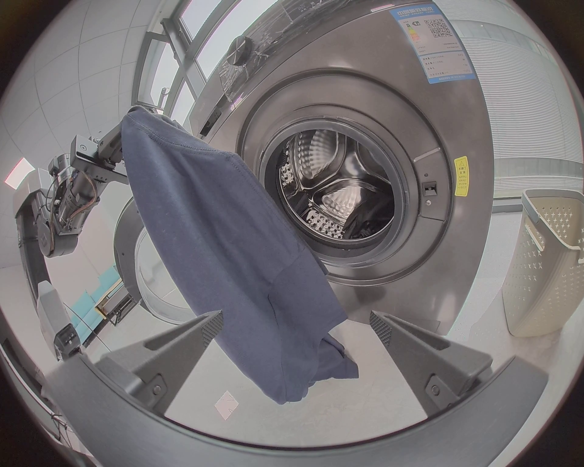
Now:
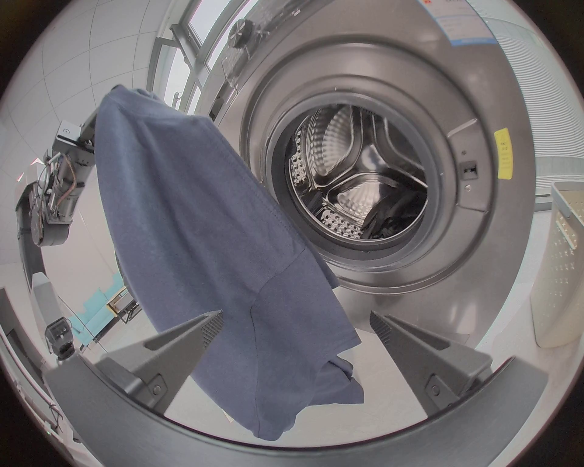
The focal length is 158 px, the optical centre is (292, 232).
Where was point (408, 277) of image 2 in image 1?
[381, 271]
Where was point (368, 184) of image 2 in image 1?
[350, 187]
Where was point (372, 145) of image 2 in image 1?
[355, 153]
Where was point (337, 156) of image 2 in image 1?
[322, 161]
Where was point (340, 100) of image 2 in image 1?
[326, 127]
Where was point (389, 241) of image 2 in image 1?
[366, 241]
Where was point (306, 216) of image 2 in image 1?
[294, 217]
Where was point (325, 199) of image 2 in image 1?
[311, 200]
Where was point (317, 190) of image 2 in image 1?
[304, 192]
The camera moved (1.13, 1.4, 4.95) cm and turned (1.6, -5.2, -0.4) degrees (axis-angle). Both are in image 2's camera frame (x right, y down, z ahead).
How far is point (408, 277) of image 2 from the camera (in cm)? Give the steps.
Match in image 1: (381, 271)
Lens distortion: too large to triangulate
Depth by eye ≈ 24.1 cm
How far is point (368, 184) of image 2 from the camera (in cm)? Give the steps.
Match in image 1: (350, 187)
Lens distortion: too large to triangulate
Depth by eye ≈ 47.4 cm
